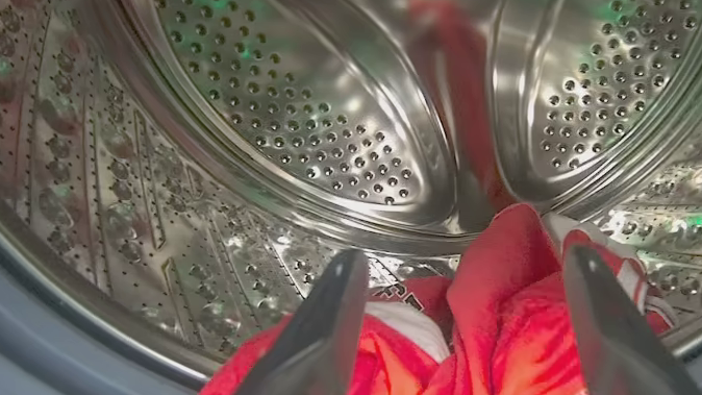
Q: distance from camera to the surface at <350, 313> in centimeters?
A: 9.7
Q: does the surface at <130, 340> sit closer to the lens than the red clothes @ <504, 379> does
A: no
Q: What's the distance from my viewpoint to the surface at <533, 153> in centimeters?
A: 40.5
Q: Looking at this photo, is the surface at <628, 85> or the surface at <314, 374> farther from where the picture was taken?
A: surface at <628, 85>
Q: How much distance separates the camera from the surface at <389, 0> in centimeters?
A: 37.7
Q: What's the distance from my viewpoint to the surface at <616, 83> in centimeters?
A: 35.9
Q: Measure how far the red clothes @ <504, 379> and the surface at <314, 374> are from each other. Give it in centimeters.
A: 13.1
